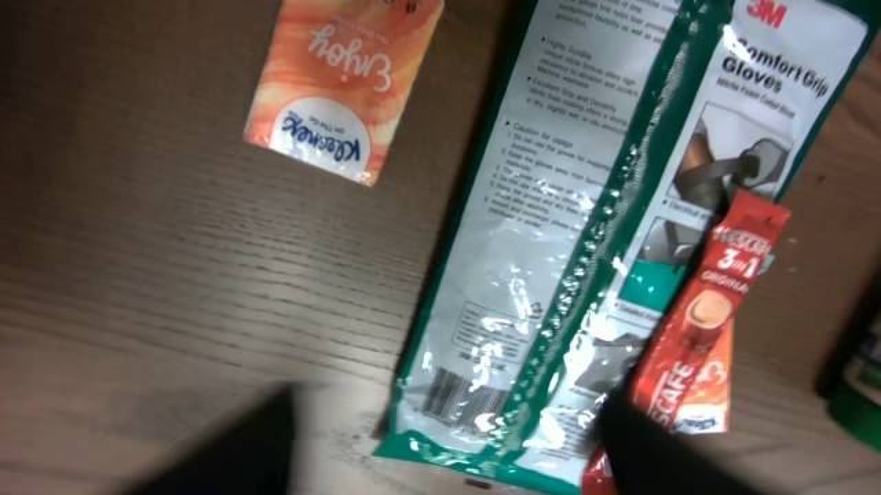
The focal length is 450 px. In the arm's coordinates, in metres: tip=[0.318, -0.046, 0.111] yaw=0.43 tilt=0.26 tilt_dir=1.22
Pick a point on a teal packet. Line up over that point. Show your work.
Teal packet: at (592, 206)
Spot straight below the gripper: (393, 250)
Offset right in the picture ≈ 0.080 m
Offset up in the picture ≈ 0.025 m
Picture right, in the arm's axes = (cos(yaw), sin(yaw)) = (cos(0.43), sin(0.43)) = (0.909, 0.417)
Picture up, in the arm's axes = (-sin(yaw), cos(yaw)) = (-0.417, 0.909)
Move = offset right × picture right + offset up × picture up = 0.080 × (0.909, 0.417) + 0.025 × (-0.417, 0.909) = (0.062, 0.056) m
New position = tip + move = (0.318, -0.046) + (0.062, 0.056) = (0.380, 0.010) m
Distance to move = √(0.062² + 0.056²) = 0.084 m
Lined up before the move (within 0.02 m)? 0.084 ≥ 0.02, so no
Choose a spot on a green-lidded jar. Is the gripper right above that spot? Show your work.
Green-lidded jar: at (855, 399)
Spot straight below the gripper: (393, 250)
Offset right in the picture ≈ 0.262 m
Offset up in the picture ≈ -0.093 m
Picture right, in the arm's axes = (cos(yaw), sin(yaw)) = (cos(0.43), sin(0.43)) = (0.909, 0.417)
Picture up, in the arm's axes = (-sin(yaw), cos(yaw)) = (-0.417, 0.909)
Move = offset right × picture right + offset up × picture up = 0.262 × (0.909, 0.417) + (-0.093) × (-0.417, 0.909) = (0.277, 0.025) m
New position = tip + move = (0.318, -0.046) + (0.277, 0.025) = (0.595, -0.021) m
Distance to move = √(0.277² + 0.025²) = 0.278 m
Lined up (within 0.02 m)? 0.278 ≥ 0.02, so no
